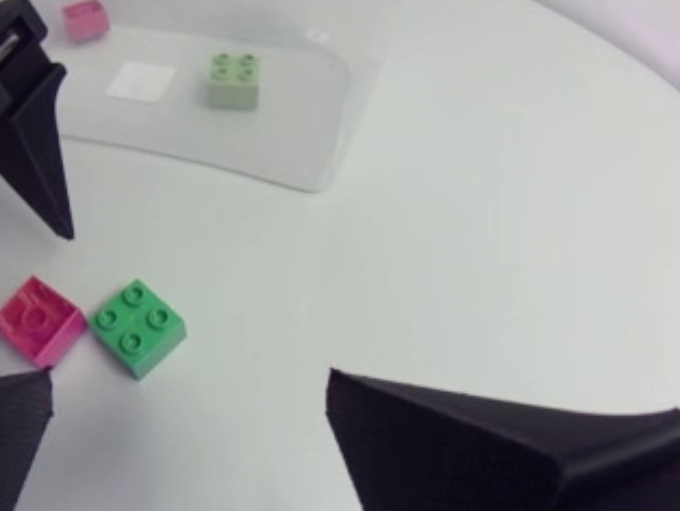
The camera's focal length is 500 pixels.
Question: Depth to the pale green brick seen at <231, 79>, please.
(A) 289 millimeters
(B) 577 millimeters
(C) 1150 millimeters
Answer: A

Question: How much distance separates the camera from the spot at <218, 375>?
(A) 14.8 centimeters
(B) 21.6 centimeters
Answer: B

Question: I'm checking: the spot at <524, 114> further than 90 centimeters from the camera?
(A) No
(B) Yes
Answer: A

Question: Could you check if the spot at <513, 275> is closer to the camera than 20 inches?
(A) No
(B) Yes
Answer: B

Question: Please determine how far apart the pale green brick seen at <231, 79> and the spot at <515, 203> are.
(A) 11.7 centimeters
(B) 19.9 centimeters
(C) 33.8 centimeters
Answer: B

